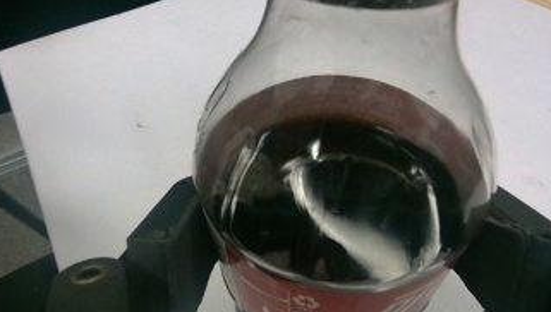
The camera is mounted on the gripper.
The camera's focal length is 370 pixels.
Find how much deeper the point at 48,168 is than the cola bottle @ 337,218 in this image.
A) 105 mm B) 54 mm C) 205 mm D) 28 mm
C
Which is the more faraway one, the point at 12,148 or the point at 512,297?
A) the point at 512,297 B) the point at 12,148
B
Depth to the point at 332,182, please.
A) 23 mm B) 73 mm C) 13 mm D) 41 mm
B
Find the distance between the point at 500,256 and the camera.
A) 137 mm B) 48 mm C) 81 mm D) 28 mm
C
